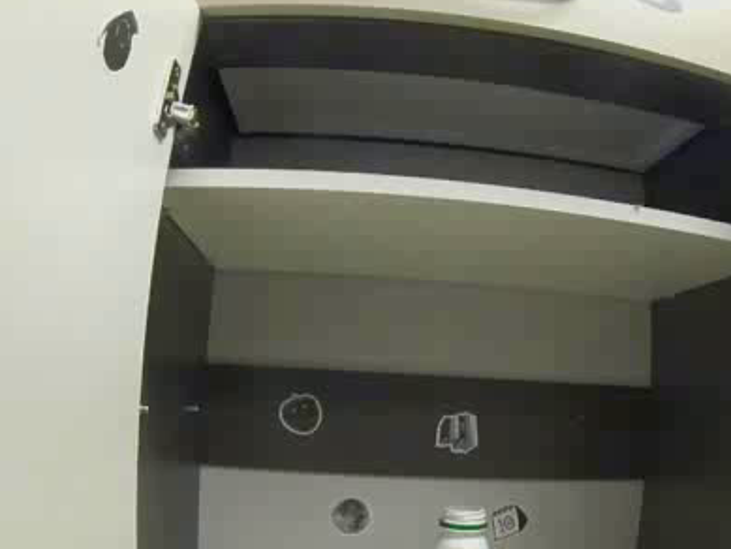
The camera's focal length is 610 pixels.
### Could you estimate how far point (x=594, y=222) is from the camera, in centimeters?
about 42.1cm

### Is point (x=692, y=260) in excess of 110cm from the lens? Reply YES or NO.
NO

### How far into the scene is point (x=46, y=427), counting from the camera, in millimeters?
about 224mm

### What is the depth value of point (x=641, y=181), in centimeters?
about 68.7cm

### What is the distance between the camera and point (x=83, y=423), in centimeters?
about 26.2cm

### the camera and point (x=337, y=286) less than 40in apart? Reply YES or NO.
YES

